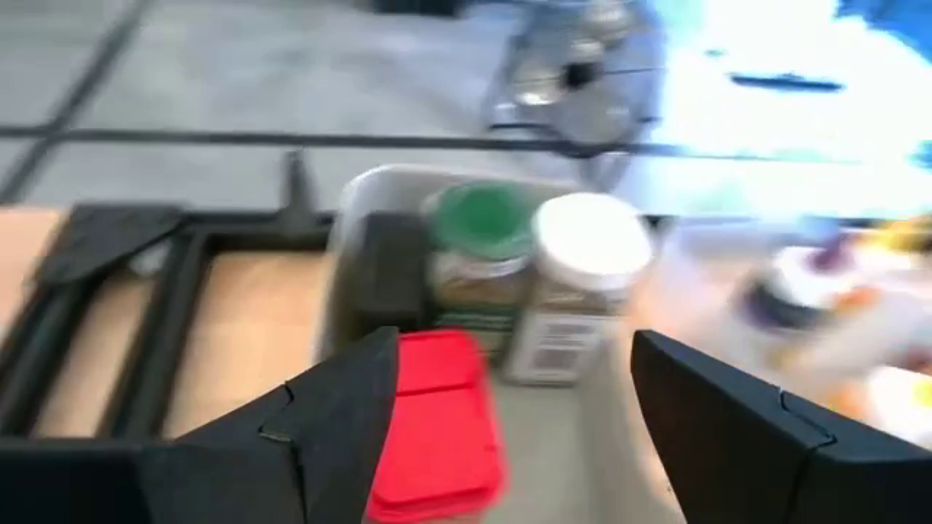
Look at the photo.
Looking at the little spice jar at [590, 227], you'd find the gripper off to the left in this shot.
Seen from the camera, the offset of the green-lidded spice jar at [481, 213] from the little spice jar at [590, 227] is 0.046 m to the left, 0.006 m up and 0.002 m forward.
